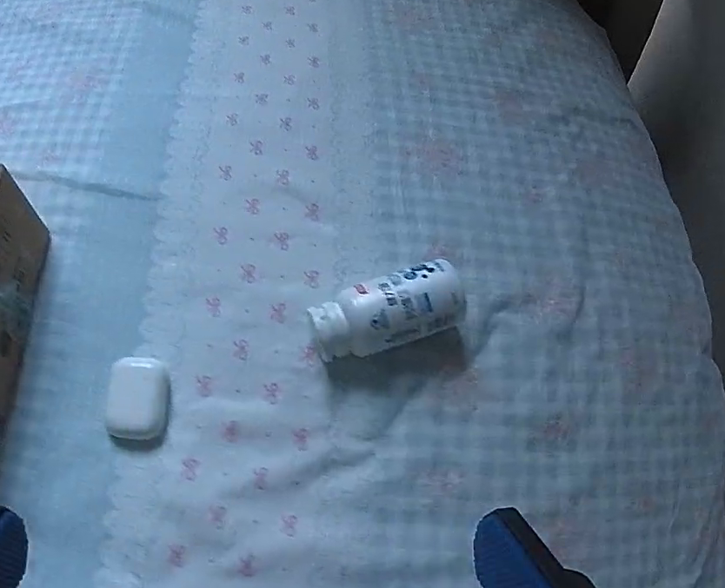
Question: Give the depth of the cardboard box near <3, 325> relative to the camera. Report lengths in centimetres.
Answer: 30.5

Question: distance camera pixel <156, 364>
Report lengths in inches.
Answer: 13.5

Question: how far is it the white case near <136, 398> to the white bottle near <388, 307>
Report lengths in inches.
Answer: 7.0

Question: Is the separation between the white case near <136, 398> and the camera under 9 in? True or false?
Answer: false

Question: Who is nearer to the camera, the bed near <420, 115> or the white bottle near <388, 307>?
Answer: white bottle

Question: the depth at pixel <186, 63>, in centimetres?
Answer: 47.5

